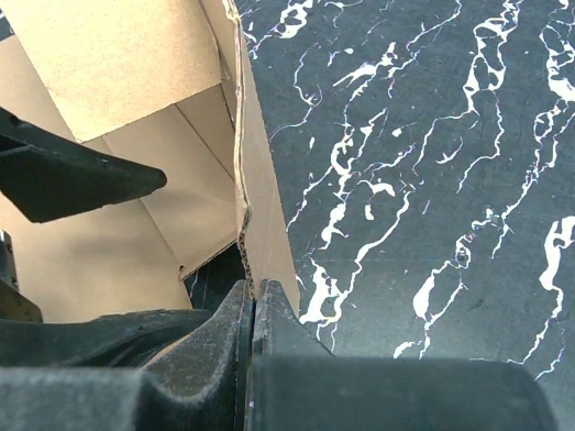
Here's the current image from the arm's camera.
Camera distance of the spot at <195, 48>? No need to be exact.
Roughly 16 centimetres
Camera distance of the spot at <441, 151>? No need to be exact.
Roughly 32 centimetres
Camera distance of the spot at <29, 287>? No need to be exact.
Roughly 30 centimetres
Camera distance of the spot at <125, 4>? No need to be exact.
Roughly 15 centimetres
Camera distance of the spot at <245, 339>? No need to be exact.
Roughly 10 centimetres
Camera distance of the spot at <162, 221>? No need to be exact.
Roughly 32 centimetres
